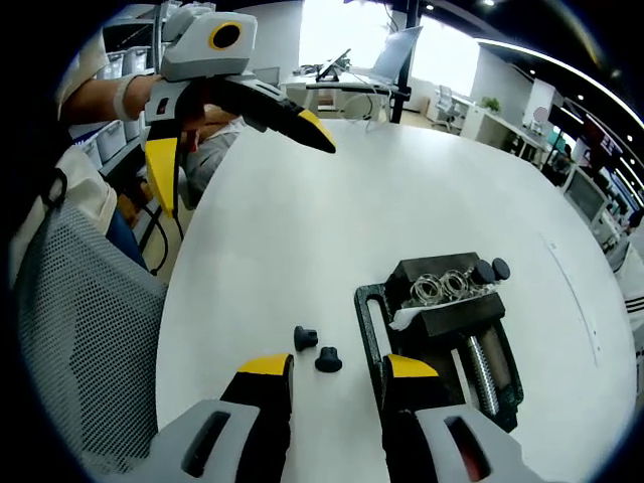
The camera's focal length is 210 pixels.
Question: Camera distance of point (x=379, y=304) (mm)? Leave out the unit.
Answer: 167

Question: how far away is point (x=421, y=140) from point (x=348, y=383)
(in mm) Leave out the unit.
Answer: 523

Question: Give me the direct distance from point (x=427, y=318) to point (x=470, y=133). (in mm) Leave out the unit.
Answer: 3709

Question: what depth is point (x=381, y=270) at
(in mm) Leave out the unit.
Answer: 190

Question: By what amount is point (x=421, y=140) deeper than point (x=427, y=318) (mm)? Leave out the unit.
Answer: 319

